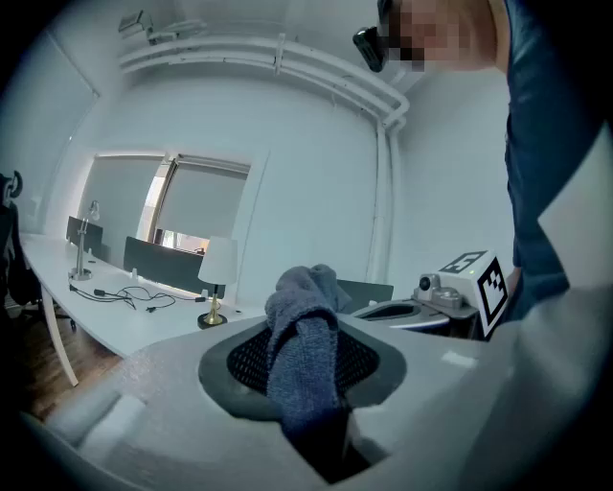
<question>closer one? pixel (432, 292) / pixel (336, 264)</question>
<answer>Pixel (432, 292).</answer>
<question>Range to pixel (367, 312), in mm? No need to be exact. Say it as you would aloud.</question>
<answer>One hundred fifty-two millimetres.</answer>
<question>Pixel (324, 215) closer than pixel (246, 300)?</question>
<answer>No.</answer>
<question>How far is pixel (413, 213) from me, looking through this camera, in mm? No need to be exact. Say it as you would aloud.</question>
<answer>One thousand one hundred six millimetres.</answer>
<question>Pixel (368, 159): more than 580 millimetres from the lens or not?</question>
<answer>Yes.</answer>
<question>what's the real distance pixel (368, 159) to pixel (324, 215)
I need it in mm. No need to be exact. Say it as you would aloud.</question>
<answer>Eight hundred seven millimetres.</answer>
